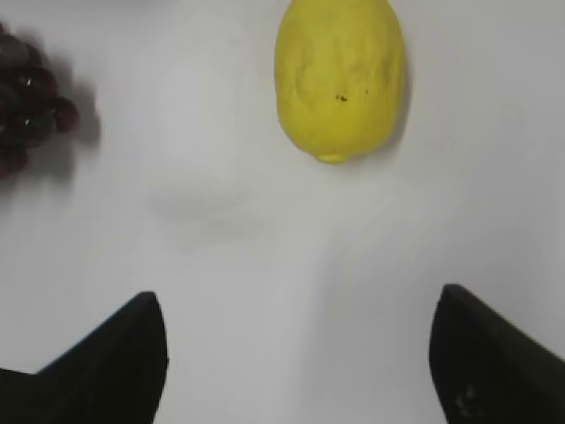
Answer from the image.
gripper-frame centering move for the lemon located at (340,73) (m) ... 0.020 right / 0.043 up
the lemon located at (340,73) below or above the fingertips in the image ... above
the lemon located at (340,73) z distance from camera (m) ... 0.223
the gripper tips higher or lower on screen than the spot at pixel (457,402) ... higher
